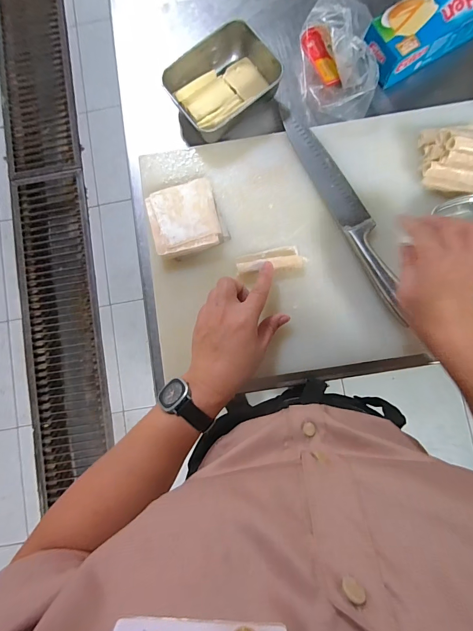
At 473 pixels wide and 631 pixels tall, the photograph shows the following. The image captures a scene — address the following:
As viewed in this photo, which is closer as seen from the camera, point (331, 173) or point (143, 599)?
point (143, 599)

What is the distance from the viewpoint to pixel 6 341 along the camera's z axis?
140.4 centimetres

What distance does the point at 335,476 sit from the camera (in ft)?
0.704

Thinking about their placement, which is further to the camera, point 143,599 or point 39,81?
point 39,81

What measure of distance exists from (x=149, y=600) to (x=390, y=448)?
0.664 feet

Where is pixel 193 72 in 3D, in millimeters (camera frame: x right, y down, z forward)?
(-58, -322, 461)

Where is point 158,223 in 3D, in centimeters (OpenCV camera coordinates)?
(-9.6, -11.3, 42.8)

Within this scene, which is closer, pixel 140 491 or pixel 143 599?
pixel 143 599

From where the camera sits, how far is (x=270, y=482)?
21.5cm

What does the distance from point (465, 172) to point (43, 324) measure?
1518mm

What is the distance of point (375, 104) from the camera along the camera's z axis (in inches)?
19.00

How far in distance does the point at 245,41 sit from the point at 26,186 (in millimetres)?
1414

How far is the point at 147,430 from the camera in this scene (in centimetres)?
33.3

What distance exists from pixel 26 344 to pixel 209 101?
1.281 meters

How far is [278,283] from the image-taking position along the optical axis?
0.434 meters

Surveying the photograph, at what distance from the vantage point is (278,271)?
0.435m

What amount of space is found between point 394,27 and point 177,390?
503mm

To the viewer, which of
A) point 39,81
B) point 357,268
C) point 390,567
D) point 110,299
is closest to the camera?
point 390,567

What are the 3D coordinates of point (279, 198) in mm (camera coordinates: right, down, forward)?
(56, -150, 446)

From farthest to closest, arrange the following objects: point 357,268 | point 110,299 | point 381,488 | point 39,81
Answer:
1. point 39,81
2. point 110,299
3. point 357,268
4. point 381,488

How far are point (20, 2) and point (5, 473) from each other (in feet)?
6.916

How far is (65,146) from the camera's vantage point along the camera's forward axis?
1.681 metres

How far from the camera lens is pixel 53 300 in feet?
5.047
